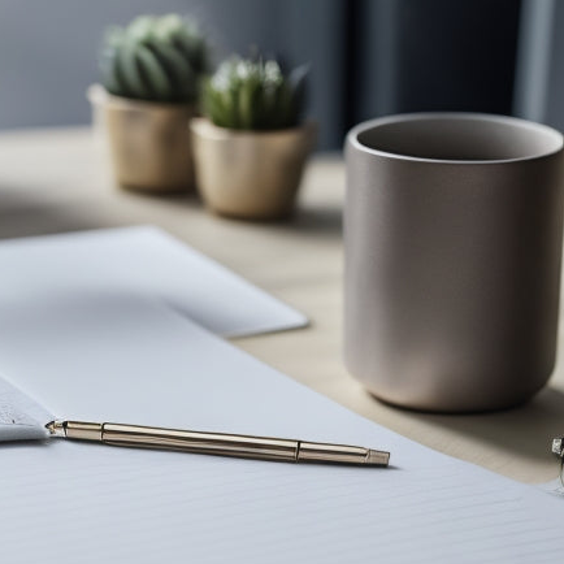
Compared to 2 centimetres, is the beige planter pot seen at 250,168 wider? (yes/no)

yes

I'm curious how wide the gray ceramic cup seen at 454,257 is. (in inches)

3.2 inches

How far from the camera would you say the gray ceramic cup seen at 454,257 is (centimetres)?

86.3 centimetres

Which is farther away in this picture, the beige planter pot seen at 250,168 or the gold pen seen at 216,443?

the beige planter pot

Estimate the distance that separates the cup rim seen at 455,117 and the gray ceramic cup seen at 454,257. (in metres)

0.081 metres

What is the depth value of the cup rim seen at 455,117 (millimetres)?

920 millimetres

